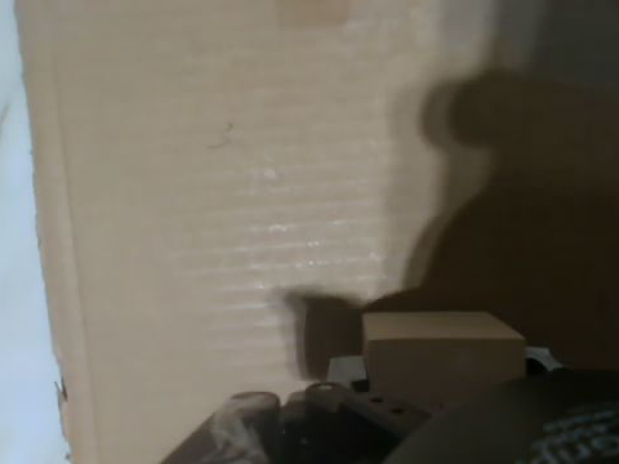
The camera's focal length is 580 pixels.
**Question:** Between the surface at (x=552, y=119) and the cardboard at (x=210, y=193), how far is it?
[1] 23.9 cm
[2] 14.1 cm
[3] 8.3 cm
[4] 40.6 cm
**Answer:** 2

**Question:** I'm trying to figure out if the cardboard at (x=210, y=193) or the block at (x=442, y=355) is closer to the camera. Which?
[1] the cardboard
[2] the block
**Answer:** 2

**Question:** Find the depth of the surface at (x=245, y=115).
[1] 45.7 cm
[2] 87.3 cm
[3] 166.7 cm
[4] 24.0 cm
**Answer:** 4

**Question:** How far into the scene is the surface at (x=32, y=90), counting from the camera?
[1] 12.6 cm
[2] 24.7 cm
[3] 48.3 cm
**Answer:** 2

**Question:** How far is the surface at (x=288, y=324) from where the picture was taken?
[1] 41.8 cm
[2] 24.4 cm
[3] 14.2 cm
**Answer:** 2

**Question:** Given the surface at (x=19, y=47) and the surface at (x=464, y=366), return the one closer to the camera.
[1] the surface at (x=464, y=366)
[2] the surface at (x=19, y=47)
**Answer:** 1

